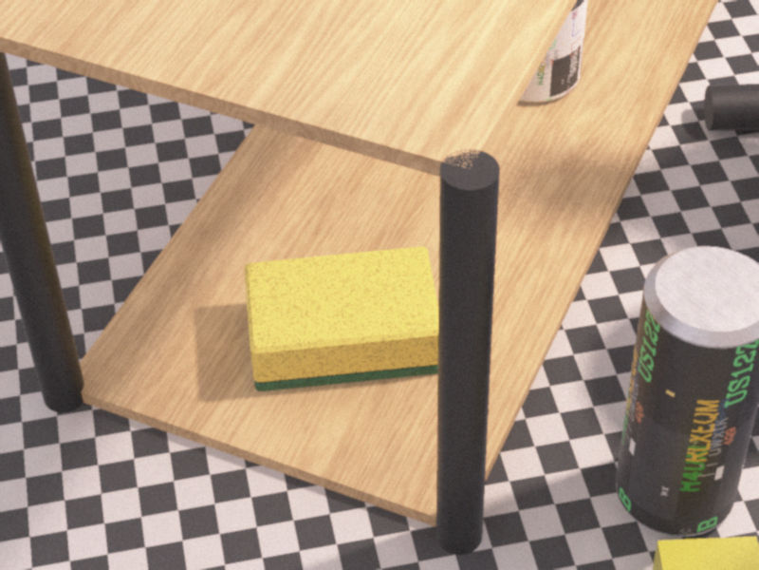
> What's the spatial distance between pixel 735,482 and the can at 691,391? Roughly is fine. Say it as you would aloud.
eight centimetres
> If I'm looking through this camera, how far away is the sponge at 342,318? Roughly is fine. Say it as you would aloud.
seventy-four centimetres
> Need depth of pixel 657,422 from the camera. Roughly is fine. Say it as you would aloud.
sixty-five centimetres
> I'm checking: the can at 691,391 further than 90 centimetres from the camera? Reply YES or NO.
NO
